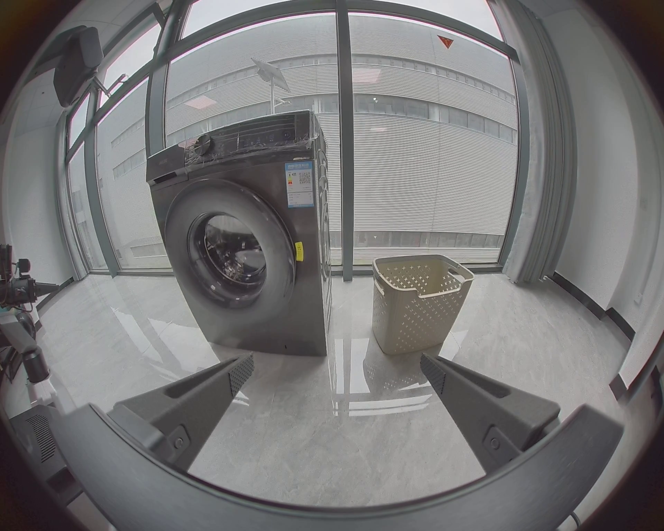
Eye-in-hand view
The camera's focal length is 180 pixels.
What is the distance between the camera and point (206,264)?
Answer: It's 57.6 centimetres away.
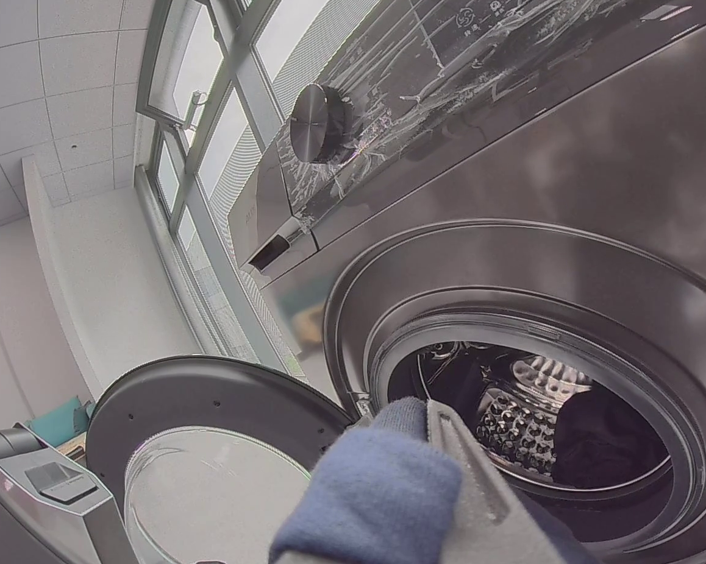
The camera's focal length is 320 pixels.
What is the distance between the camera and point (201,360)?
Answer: It's 40.8 centimetres away.
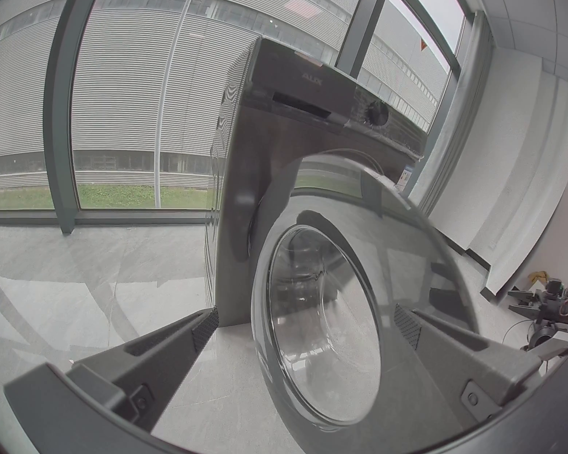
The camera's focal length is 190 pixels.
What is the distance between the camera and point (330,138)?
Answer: It's 36.3 centimetres away.
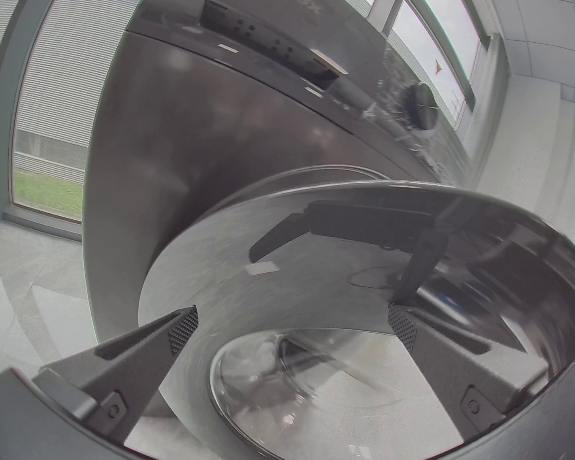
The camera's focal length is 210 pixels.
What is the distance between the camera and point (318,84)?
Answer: It's 14.9 centimetres away.
